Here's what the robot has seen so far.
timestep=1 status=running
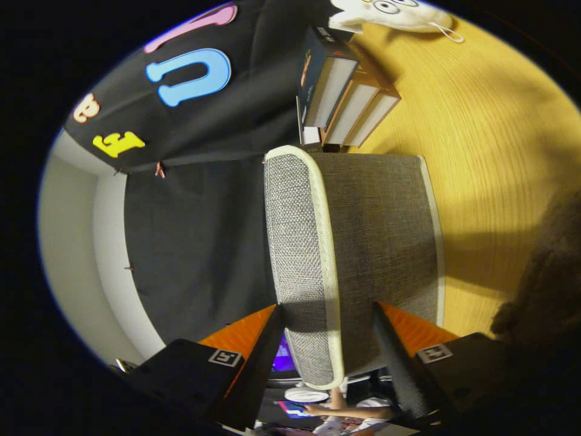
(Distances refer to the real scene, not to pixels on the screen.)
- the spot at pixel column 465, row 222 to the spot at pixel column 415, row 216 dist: 5.8 centimeters.
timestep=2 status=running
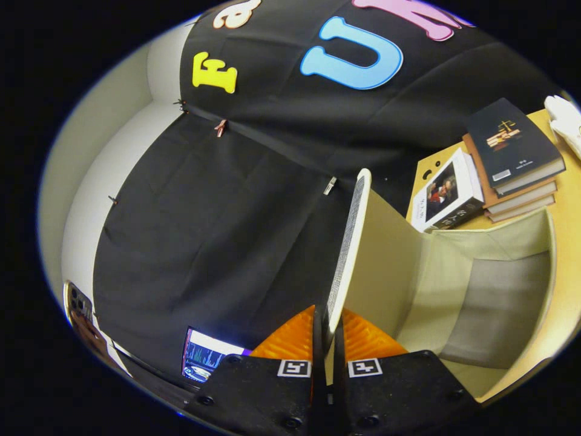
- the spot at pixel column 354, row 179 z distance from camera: 95.0 centimeters.
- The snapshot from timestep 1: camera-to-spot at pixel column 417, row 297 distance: 16.0 centimeters.
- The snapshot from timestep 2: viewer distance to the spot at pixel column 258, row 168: 97.0 centimeters.
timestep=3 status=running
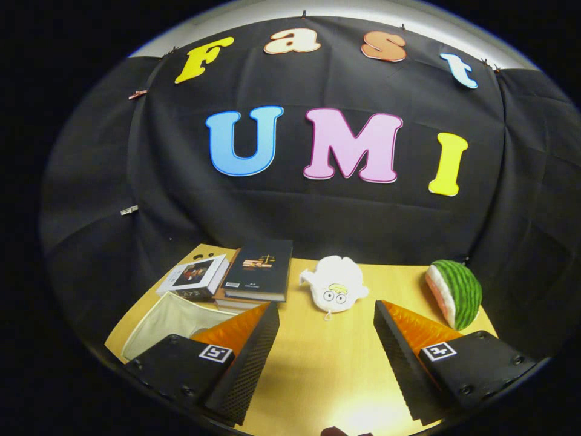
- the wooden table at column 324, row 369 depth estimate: 31.2 centimeters.
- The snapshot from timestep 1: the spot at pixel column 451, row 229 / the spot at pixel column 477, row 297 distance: 9.5 centimeters.
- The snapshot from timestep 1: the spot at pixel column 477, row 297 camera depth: 12.0 centimeters.
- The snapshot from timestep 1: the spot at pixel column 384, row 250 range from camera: 16.2 centimeters.
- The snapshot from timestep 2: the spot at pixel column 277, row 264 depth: 86.9 centimeters.
